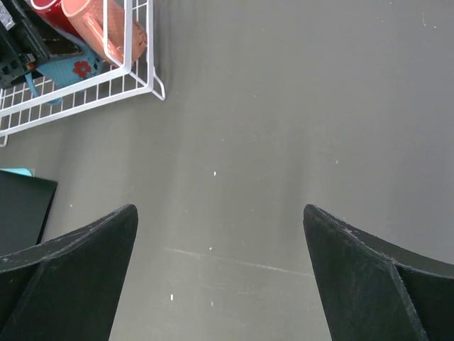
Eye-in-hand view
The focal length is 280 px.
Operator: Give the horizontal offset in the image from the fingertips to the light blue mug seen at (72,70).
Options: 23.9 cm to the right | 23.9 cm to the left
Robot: 23.9 cm to the left
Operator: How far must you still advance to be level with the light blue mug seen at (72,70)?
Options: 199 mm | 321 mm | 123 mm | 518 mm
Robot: 321 mm
